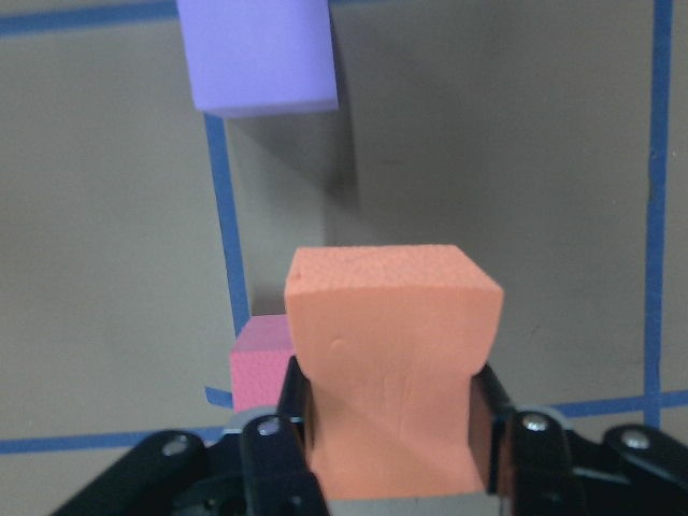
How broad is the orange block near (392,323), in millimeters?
Approximately 48 mm.

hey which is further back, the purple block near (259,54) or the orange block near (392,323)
The purple block.

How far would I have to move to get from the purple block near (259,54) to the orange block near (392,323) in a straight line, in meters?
Approximately 0.130 m.

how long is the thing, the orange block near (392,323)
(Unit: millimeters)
Approximately 75 mm.

